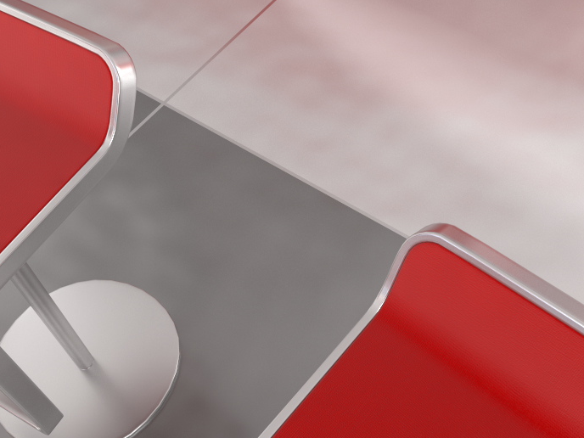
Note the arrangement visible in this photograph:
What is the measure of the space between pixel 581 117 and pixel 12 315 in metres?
1.57

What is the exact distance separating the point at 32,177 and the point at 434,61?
1.42 m

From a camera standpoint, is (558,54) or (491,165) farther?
(558,54)

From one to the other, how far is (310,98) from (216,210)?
1.48 ft

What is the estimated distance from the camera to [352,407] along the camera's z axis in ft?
2.89

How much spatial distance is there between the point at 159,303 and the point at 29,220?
0.77m

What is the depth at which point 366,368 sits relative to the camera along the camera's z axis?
905mm

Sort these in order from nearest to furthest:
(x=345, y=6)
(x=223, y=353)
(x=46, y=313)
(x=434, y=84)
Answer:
(x=46, y=313) < (x=223, y=353) < (x=434, y=84) < (x=345, y=6)

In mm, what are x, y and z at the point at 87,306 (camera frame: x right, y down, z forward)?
(-480, 204, 1809)

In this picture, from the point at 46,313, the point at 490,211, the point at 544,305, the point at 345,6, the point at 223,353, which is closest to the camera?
the point at 544,305

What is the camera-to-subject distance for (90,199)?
200 cm

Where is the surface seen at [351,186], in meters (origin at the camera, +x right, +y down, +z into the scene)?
(0.16, -0.09, 1.97)

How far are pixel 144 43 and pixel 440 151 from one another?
961mm

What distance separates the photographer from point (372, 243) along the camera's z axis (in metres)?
1.87

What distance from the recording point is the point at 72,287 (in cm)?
184

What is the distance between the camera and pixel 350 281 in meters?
1.81

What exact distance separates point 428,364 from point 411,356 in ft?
0.07

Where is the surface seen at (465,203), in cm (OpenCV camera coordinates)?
(45, -4, 192)

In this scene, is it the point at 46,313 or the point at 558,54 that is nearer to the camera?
the point at 46,313

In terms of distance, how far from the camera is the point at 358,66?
2.21 metres

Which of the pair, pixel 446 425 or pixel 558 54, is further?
pixel 558 54

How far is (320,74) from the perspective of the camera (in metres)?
2.20

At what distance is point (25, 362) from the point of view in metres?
1.74
